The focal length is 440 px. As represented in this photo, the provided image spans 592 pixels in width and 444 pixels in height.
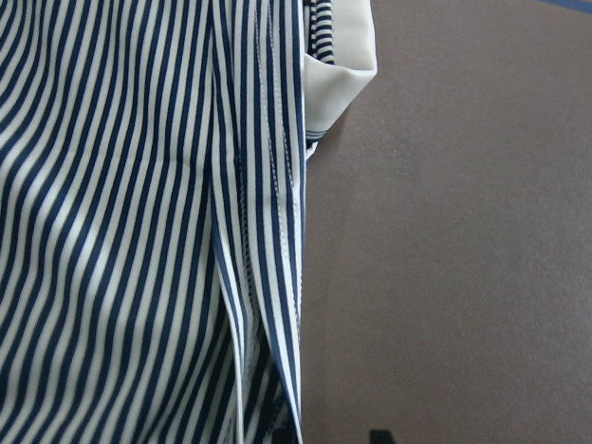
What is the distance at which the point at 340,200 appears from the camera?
202 millimetres

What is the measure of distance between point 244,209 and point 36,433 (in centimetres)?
10.9

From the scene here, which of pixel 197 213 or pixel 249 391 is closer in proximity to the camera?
pixel 249 391

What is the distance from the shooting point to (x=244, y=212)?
181mm

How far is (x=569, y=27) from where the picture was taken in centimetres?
26.8

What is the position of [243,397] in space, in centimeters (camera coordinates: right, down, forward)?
(-1.9, 6.4, 16.1)

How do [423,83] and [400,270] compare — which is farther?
[423,83]

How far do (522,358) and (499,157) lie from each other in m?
0.099

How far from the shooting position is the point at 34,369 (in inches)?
6.27

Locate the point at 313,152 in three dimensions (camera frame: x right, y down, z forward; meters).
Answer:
(0.008, -0.033, 0.209)

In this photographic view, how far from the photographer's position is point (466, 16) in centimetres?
25.9

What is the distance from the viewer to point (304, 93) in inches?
7.73

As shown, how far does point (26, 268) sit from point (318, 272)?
4.57 inches

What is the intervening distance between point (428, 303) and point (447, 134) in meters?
0.090

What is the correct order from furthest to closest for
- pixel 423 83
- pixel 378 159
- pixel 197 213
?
pixel 423 83 → pixel 378 159 → pixel 197 213

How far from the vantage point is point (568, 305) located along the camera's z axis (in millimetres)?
199

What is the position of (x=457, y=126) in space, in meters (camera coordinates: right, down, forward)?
(0.084, -0.050, 0.228)

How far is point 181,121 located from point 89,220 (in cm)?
5.7

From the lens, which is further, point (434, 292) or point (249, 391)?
point (434, 292)

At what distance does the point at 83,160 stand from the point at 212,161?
0.055 meters

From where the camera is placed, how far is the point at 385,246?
197 mm

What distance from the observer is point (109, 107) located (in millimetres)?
196

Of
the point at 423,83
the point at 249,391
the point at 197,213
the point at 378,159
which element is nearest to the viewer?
the point at 249,391
